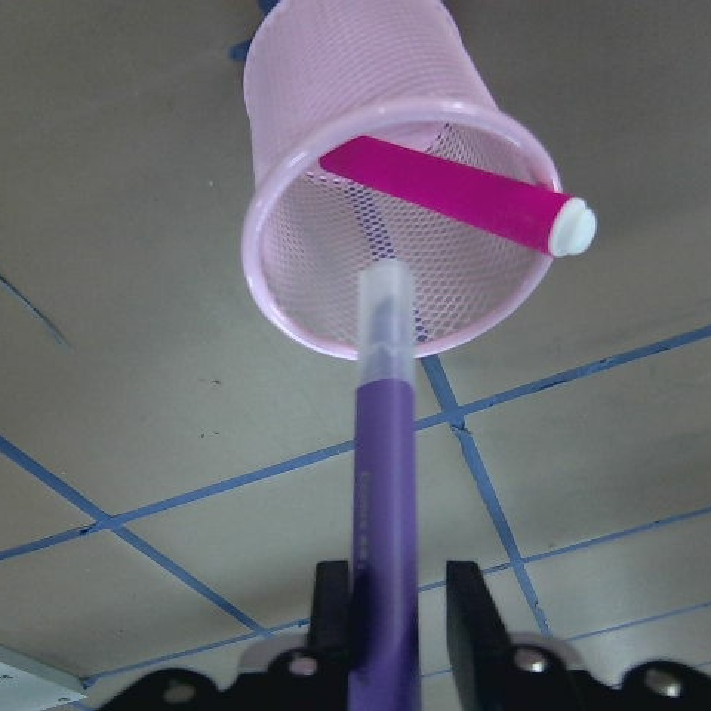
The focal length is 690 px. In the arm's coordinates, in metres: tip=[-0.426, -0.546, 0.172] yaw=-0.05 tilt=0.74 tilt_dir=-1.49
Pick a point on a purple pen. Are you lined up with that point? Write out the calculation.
Purple pen: pixel (384, 356)
Where the gripper would land, going straight down: (346, 327)
Gap right in the image ≈ 0.003 m
Gap up in the image ≈ 0.035 m (measured parallel to the ground, though from here the point appears below the landing spot)
Image right, in the arm's axes = (cos(yaw), sin(yaw)) = (cos(-0.05), sin(-0.05)) = (0.999, -0.050)
Image up, in the arm's axes = (-sin(yaw), cos(yaw)) = (0.050, 0.999)
Move = gap right * image right + gap up * image up = 0.003 * (0.999, -0.050) + 0.035 * (0.050, 0.999) = (0.005, 0.035) m
Goal = tip + move = (-0.426, -0.546) + (0.005, 0.035) = (-0.421, -0.511) m
Length of the move = sqrt(0.005^2 + 0.035^2) = 0.035 m
Lined up (within 0.02 m)? 0.035 >= 0.02, so no
